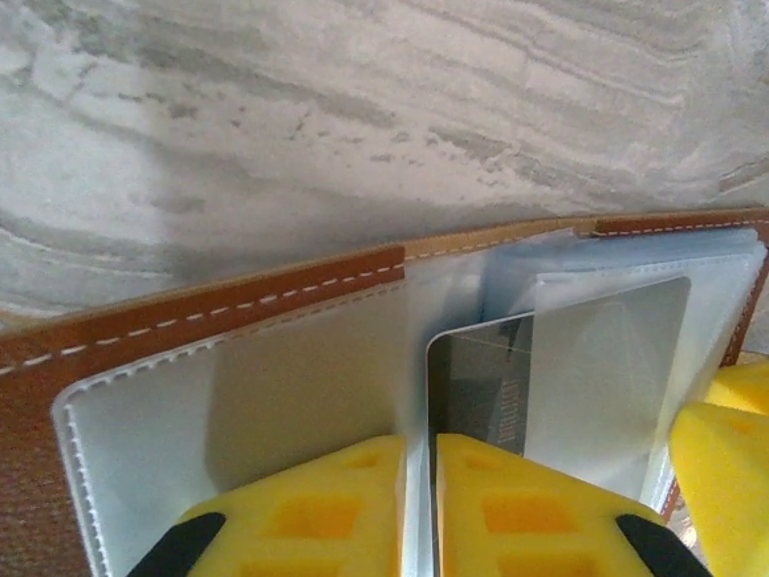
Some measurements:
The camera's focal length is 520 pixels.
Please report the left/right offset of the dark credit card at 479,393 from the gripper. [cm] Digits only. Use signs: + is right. +1.1
